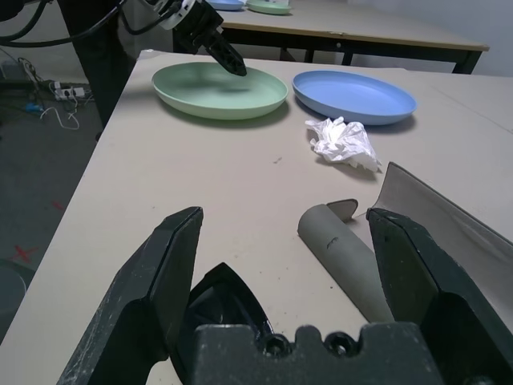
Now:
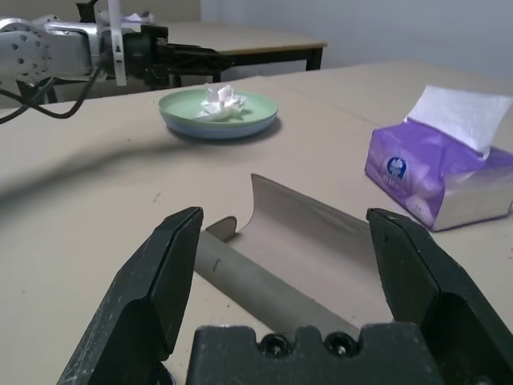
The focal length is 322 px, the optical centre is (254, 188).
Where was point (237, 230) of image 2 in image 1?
[355, 216]
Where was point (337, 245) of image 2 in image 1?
[471, 266]
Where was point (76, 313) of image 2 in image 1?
hidden
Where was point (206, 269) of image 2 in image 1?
[319, 245]
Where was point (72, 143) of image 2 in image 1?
[209, 95]
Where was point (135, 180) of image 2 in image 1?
[260, 141]
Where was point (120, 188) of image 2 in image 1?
[245, 144]
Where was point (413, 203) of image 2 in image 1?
out of view
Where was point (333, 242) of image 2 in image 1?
[466, 261]
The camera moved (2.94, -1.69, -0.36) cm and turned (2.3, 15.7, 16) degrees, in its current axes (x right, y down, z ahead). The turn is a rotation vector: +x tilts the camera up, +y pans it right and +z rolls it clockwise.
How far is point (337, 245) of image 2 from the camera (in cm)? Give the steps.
Match in image 1: (471, 266)
Lens distortion: small
Without the rotation = (471, 266) rotated by (-2.3, -15.7, -16) degrees = (375, 225)
Shift in x = 375 − 337 = 38 px
Pixels from centre = 375 − 254 = 121 px
Depth = (focal length × move right − pixels from centre × move ahead) ÷ shift = (322 × 2.94 − 121 × (-0.36)) ÷ 38 = (946.68 − (-43.56)) ÷ 38 = 990.24 ÷ 38 = 26.1 cm
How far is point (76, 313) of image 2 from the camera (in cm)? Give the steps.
Match in image 1: hidden, so can't triangulate
Estimated depth ≈ 22.0 cm
